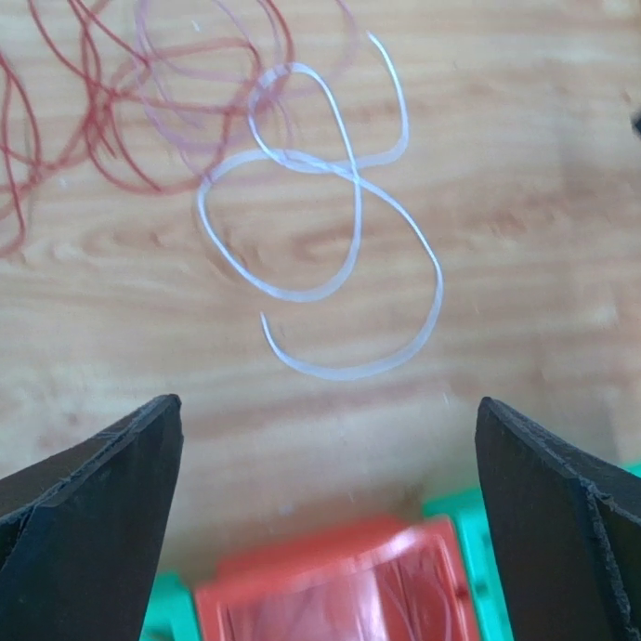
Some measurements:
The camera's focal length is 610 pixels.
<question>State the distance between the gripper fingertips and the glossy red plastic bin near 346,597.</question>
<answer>Measured from the fingertips, the glossy red plastic bin near 346,597 is 23.0 cm away.</answer>
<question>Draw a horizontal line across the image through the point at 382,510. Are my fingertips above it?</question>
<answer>Yes.</answer>
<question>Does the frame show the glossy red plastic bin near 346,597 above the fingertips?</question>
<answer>No.</answer>
